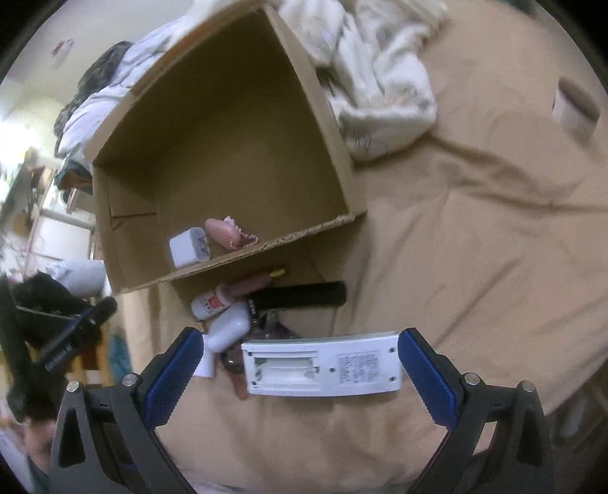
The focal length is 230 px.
farther from viewpoint pixel [153, 323] vs pixel [410, 242] = pixel [153, 323]
camera-to-pixel [288, 375] distance (cm) = 16.7
spatial distance pixel [410, 242] to pixel [141, 272] (cm) = 31.2
